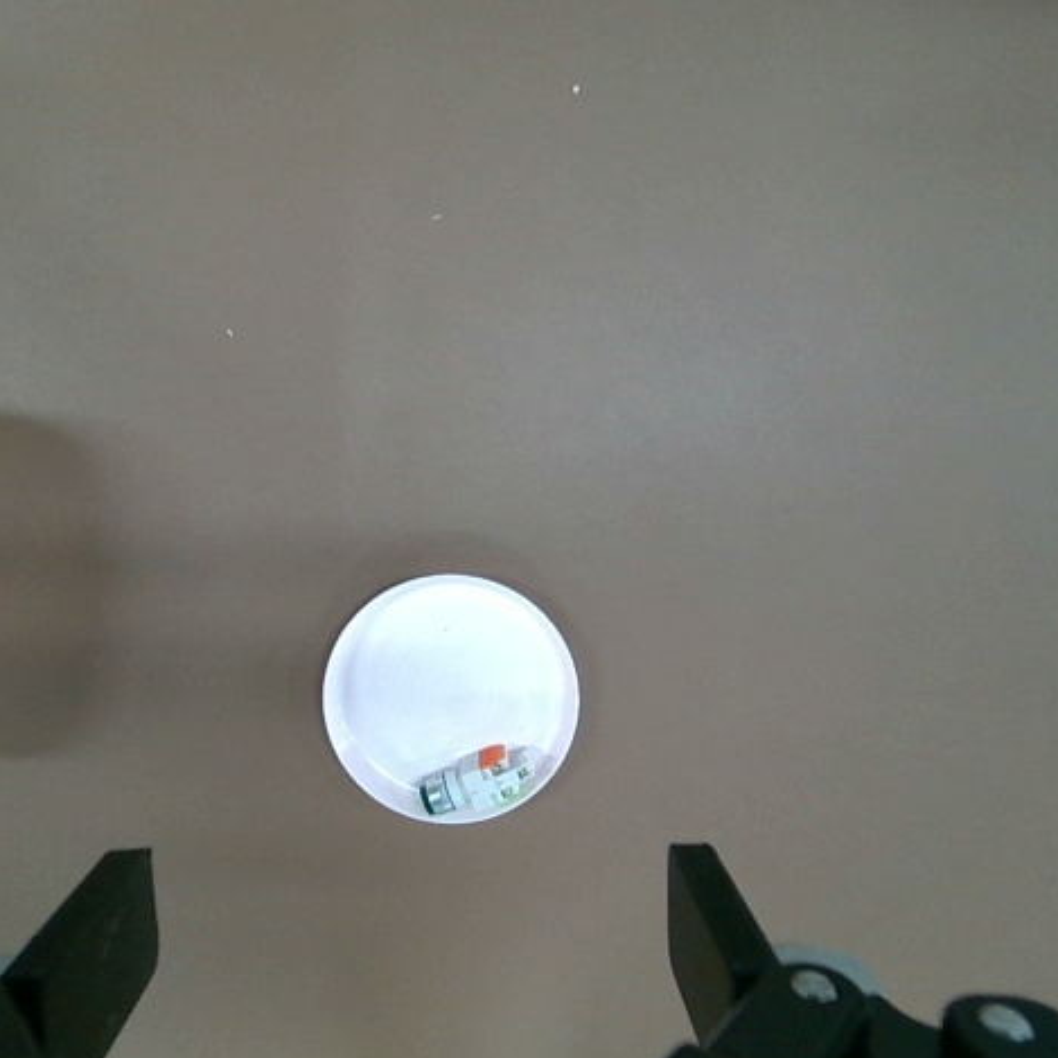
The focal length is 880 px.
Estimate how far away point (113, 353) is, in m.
0.63
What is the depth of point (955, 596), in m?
0.64
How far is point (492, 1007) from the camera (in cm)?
67.3
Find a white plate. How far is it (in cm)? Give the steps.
Position in the image: (447, 666)
Opposite edges: (323, 699), (578, 699)
Size in pixels = 578 - 323 = 255 px
Actual size ≈ 18.6 cm
Distance = focal length × actual size / size in pixels = 880 × 18.6 / 255 = 64.2 cm
